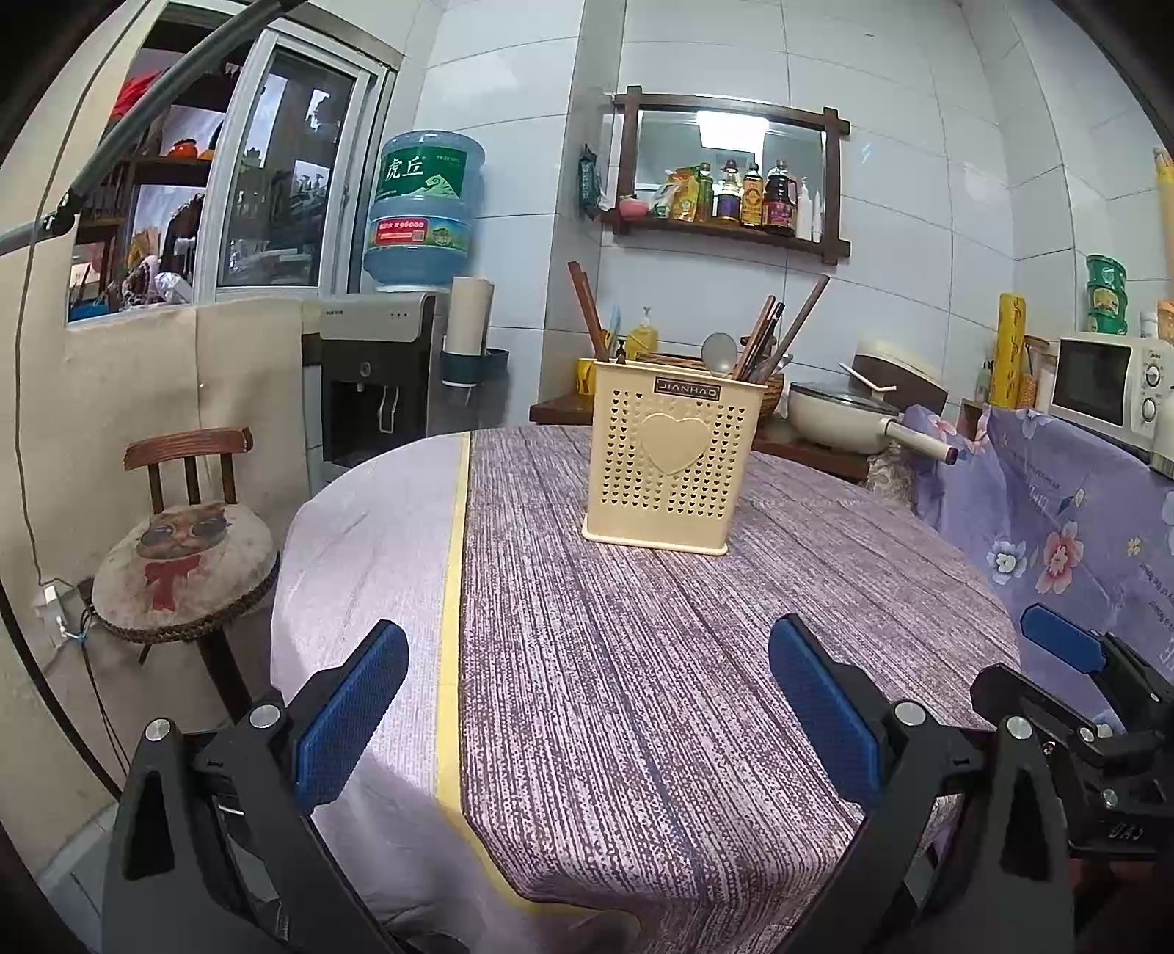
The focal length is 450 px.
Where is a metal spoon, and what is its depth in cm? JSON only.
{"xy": [717, 353], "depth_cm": 39.0}
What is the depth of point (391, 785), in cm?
15.4
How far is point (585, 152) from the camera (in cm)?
98.1
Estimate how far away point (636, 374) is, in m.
0.343
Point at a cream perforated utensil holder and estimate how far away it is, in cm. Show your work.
Position in the image: (666, 463)
Edge pixels: (591, 449), (744, 466)
Span in the image = sqrt((744 - 591)**2 + (466 - 449)**2) = 154 px
Actual span ~ 12.9 cm
Distance = focal length * actual span / span in the image = 450 * 12.9 / 154 = 37.7 cm
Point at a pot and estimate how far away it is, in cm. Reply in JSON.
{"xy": [844, 419], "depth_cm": 84.4}
